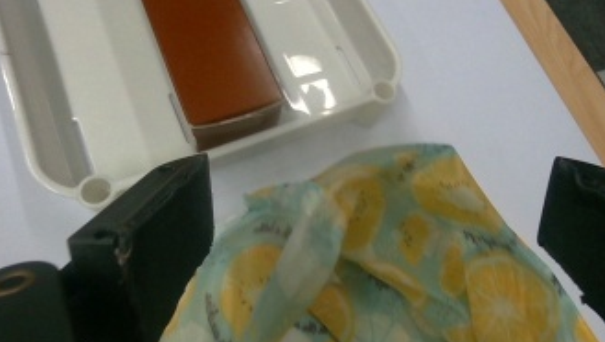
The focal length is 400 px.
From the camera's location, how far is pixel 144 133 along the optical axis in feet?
0.795

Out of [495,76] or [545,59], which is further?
[545,59]

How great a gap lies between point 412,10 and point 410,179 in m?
0.177

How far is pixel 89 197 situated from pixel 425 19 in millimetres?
266

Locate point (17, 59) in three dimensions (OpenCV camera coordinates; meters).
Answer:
(-0.146, -0.057, 0.215)

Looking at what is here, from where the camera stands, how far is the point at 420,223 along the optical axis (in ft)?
0.712

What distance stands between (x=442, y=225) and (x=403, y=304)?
5.2cm

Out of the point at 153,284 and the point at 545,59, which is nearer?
the point at 153,284

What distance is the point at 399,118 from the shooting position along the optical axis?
27.7cm

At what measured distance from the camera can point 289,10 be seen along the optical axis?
28.7 centimetres

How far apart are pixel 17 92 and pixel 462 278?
24.1 cm

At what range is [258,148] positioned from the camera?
22.7 cm

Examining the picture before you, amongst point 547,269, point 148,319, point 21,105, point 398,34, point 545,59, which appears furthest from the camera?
point 545,59

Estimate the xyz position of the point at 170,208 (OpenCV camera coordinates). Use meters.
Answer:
(-0.024, 0.007, 0.077)

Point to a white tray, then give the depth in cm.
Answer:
(41, 76), 23.7 cm

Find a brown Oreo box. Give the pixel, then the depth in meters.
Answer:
[197,32], 0.204 meters

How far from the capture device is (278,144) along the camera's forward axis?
241 millimetres

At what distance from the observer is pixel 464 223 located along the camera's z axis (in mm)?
203

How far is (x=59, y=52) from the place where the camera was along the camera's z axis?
0.822 ft
